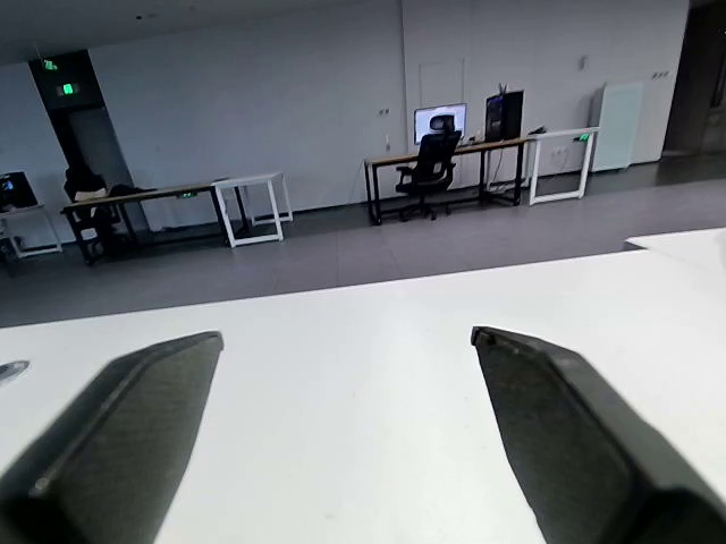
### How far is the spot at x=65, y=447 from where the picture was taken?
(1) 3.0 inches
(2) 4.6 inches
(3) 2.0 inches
(3)

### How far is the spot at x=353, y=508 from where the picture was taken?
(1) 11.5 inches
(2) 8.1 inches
(2)

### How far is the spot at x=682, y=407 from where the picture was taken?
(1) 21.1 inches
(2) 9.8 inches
(2)

